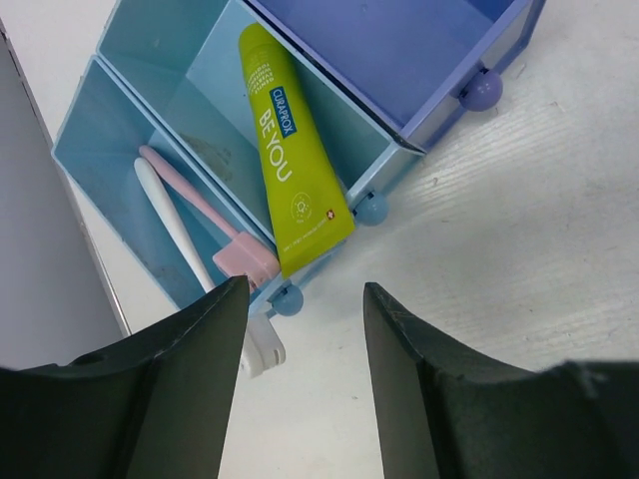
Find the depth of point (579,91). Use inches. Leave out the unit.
7
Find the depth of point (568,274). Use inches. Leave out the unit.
8
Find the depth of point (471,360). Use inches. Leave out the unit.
3
